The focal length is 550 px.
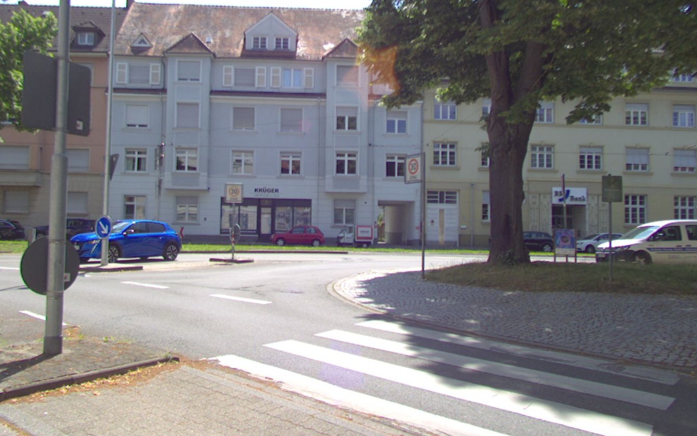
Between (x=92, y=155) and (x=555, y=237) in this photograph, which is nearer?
(x=555, y=237)

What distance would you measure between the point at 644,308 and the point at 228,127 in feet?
113

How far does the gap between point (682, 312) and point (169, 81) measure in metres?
36.2

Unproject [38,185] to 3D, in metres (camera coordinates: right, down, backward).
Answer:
(-22.38, -2.27, -37.70)

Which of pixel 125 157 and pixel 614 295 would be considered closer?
pixel 614 295

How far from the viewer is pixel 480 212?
42.0 m

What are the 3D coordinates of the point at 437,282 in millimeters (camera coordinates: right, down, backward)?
(1881, 1348, -12188)

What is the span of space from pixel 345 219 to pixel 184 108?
1418cm

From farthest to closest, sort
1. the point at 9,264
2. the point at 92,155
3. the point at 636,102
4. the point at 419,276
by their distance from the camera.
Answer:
the point at 636,102 > the point at 92,155 > the point at 9,264 > the point at 419,276

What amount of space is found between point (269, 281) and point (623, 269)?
7.72 metres

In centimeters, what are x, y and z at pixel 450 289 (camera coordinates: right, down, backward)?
(200, 137, -1126)

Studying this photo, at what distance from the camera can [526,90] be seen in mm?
14110

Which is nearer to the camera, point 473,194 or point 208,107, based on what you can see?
point 208,107

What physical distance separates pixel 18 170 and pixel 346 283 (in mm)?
33439

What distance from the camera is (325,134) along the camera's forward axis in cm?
3984

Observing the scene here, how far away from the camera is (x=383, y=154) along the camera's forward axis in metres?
41.2

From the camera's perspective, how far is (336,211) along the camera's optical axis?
41.0m

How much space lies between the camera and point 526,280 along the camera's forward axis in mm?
11626

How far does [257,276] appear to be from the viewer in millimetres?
14831

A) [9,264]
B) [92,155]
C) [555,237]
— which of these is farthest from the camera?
[92,155]

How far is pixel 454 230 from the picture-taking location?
1655 inches

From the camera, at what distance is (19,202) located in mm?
37842

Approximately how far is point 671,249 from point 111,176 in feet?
112
